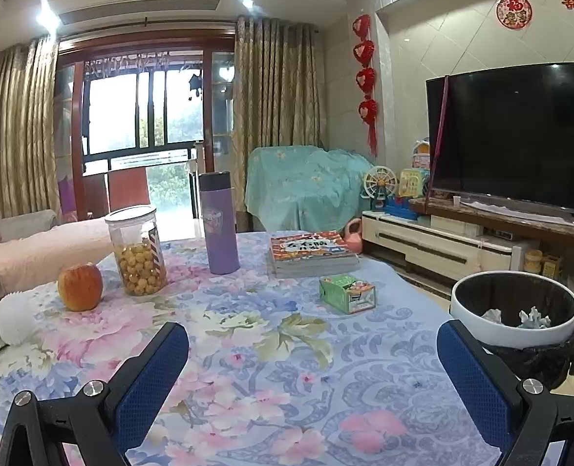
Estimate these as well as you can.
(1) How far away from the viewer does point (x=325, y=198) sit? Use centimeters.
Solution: 202.9cm.
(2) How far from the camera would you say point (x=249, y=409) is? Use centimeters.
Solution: 24.4cm.
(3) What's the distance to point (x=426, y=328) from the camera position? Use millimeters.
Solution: 341mm.
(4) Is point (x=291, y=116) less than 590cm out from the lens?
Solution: Yep.
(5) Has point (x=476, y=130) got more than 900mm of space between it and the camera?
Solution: Yep.
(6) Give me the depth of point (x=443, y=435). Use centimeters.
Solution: 18.1cm.
